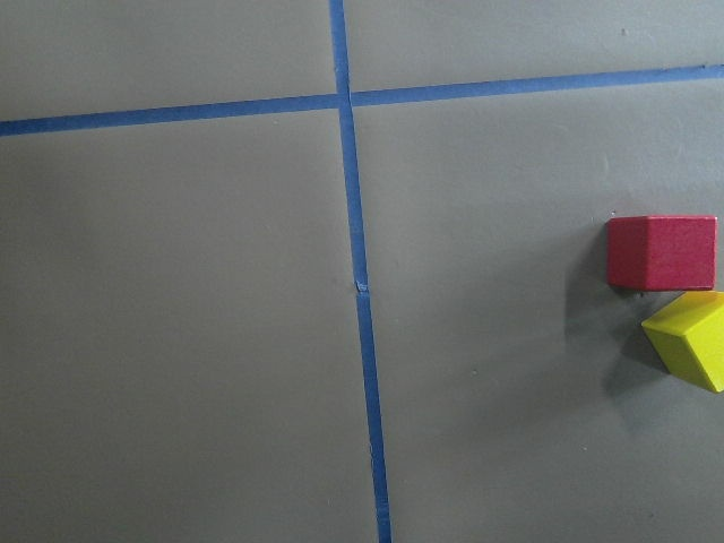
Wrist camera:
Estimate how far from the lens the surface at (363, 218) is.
around 33.7 cm
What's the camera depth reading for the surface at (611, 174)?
around 34.5 cm
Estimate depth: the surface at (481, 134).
around 33.9 cm
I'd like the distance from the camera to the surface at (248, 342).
around 33.6 cm
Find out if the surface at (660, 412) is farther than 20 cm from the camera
yes
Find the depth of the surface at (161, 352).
around 33.3 cm
